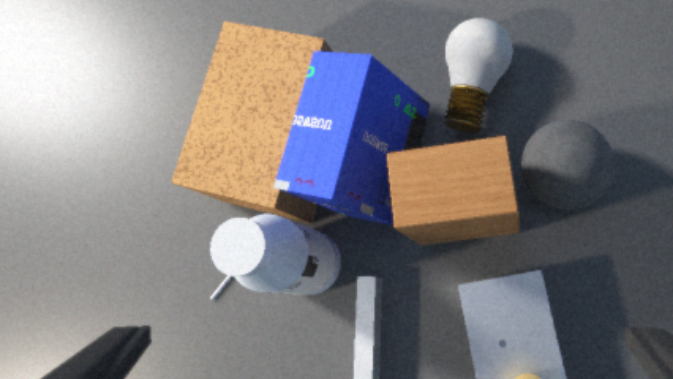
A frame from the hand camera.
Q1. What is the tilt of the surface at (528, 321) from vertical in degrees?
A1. 90°

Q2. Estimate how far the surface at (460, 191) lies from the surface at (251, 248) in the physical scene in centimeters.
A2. 11.3 cm

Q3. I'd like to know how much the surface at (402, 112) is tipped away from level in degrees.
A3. 73°

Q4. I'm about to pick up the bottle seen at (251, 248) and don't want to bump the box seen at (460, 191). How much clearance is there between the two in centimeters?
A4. 5.7 cm

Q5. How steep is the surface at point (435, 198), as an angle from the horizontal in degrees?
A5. 0°

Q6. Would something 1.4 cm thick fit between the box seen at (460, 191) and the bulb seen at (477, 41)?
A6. yes

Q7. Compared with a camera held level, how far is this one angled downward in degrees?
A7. 72°

